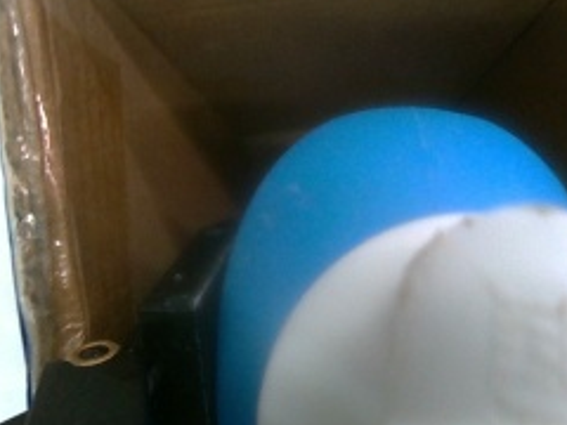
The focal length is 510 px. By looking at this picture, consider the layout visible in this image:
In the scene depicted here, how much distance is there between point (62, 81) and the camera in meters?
0.077

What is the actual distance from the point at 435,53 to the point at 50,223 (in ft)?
0.301

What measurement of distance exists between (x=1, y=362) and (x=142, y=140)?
19.3 cm

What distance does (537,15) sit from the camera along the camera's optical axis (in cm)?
10.9

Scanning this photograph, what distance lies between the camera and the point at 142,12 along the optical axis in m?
0.101

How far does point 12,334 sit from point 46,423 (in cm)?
21.1

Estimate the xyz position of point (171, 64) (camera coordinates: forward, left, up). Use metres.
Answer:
(0.124, 0.025, 0.034)

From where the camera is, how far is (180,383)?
70 millimetres

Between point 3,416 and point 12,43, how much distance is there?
0.228 metres

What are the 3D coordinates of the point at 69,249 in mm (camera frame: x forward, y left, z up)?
(76, 30, -5)

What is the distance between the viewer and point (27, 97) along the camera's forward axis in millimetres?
71

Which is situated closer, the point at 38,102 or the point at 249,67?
the point at 38,102

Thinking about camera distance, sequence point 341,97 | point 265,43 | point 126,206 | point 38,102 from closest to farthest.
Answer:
point 38,102, point 126,206, point 265,43, point 341,97

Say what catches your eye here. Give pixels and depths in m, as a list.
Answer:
- box [315, 27]: 0.111 m

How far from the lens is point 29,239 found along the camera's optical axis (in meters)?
0.073

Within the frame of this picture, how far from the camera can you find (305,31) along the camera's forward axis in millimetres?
114

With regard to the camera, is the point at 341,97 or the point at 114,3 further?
the point at 341,97

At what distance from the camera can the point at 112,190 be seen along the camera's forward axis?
8.9 centimetres
